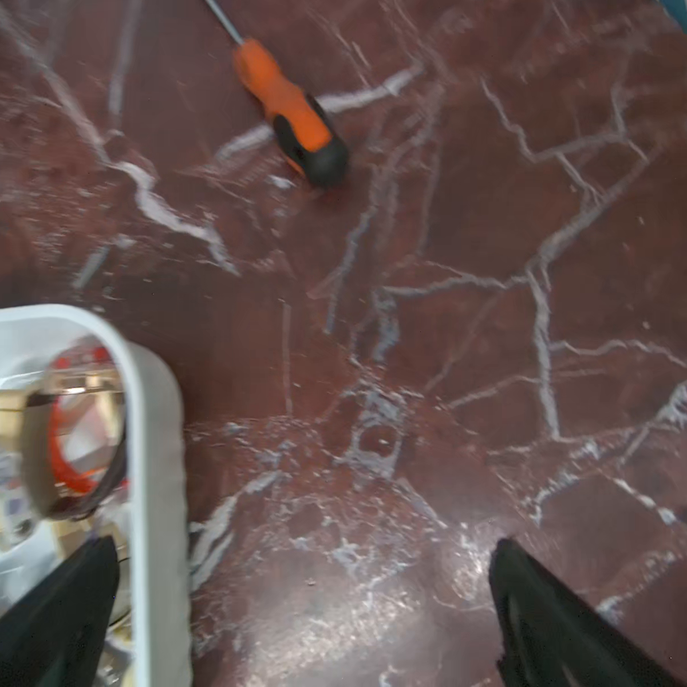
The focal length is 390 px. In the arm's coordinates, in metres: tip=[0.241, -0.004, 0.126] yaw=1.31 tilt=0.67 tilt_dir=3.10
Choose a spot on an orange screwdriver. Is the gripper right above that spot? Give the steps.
Orange screwdriver: at (290, 118)
Spot straight below the gripper: (334, 481)
Gap right in the picture ~ -0.018 m
Gap up in the picture ~ 0.178 m
Picture right, in the arm's axes = (cos(yaw), sin(yaw)) = (cos(1.31), sin(1.31)) = (0.258, 0.966)
Picture up, in the arm's axes = (-sin(yaw), cos(yaw)) = (-0.966, 0.258)
Move = gap right * picture right + gap up * picture up = -0.018 * (0.258, 0.966) + 0.178 * (-0.966, 0.258) = (-0.177, 0.029) m
Goal = tip + move = (0.241, -0.004) + (-0.177, 0.029) = (0.064, 0.025) m
Distance to move = sqrt((-0.177)**2 + 0.029**2) = 0.179 m
Lined up (within 0.02 m)? 0.179 >= 0.02, so no
